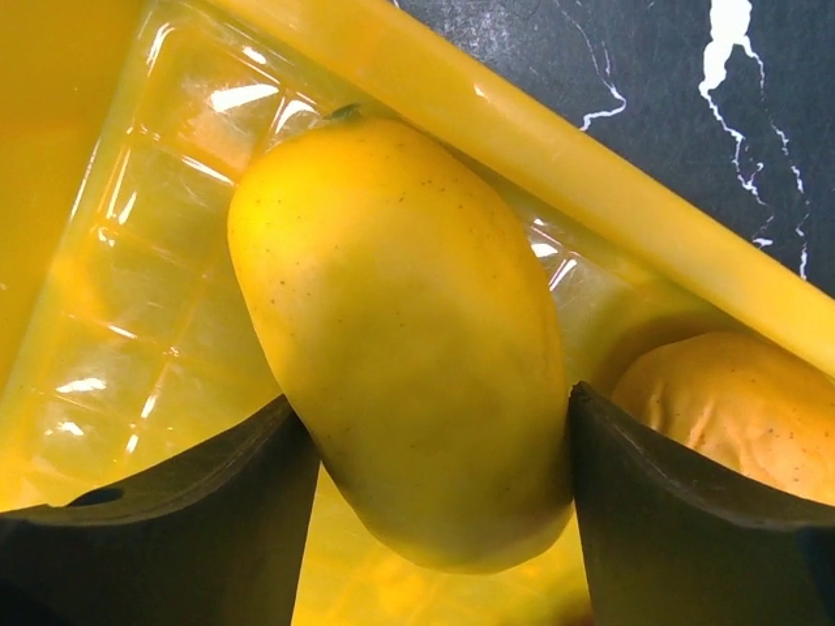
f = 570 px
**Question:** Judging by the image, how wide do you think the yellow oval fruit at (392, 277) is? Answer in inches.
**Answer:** About 2.2 in across.

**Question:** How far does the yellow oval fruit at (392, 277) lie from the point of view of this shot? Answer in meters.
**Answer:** Depth: 0.097 m.

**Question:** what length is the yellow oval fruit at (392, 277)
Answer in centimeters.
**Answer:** It measures roughly 10.1 cm.

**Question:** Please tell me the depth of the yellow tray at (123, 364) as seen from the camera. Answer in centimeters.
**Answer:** The depth is 15.2 cm.

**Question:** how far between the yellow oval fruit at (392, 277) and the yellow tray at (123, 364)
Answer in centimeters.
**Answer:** The distance is about 9.7 cm.

